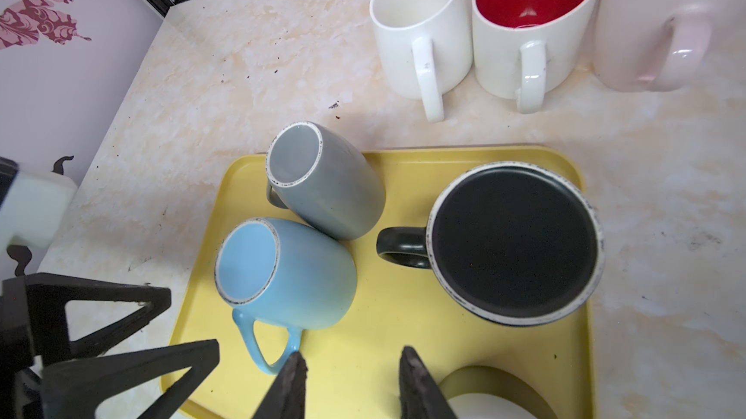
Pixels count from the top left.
depth of the matte black end mug at pixel 510,242
Give it in centimeters.
Answer: 15.0 cm
In this image, is the grey mug at pixel 323,181 narrower than 4 cm? Answer yes or no.
Answer: No
Need the grey mug at pixel 323,181's length. Give it in centimeters.
Answer: 11.6 cm
How far apart, point to point, are the grey mug at pixel 323,181 and the yellow tray at pixel 403,311? Give it in centimeters.
Answer: 12.6 cm
